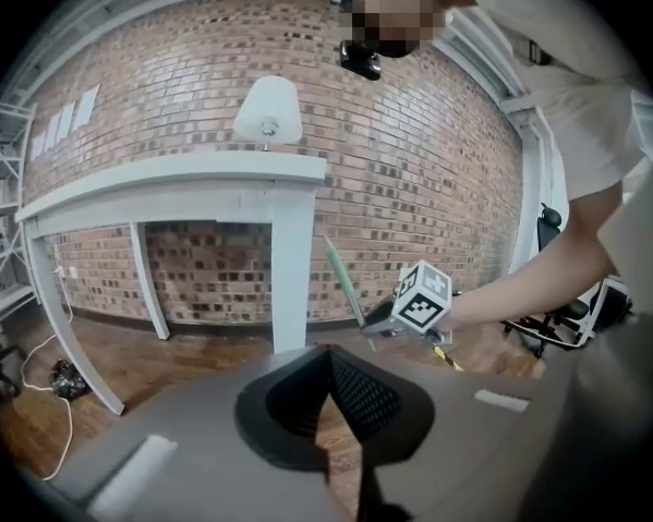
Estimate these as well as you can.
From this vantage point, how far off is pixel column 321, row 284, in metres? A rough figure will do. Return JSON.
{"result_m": 0.90}
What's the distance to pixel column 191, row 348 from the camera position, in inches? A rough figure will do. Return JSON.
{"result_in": 26}
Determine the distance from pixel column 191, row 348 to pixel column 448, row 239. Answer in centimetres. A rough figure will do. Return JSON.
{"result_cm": 176}
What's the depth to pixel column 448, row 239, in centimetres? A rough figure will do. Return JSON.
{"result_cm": 104}
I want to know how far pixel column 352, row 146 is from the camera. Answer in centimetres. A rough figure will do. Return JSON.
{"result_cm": 71}
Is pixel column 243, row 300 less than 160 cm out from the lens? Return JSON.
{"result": true}
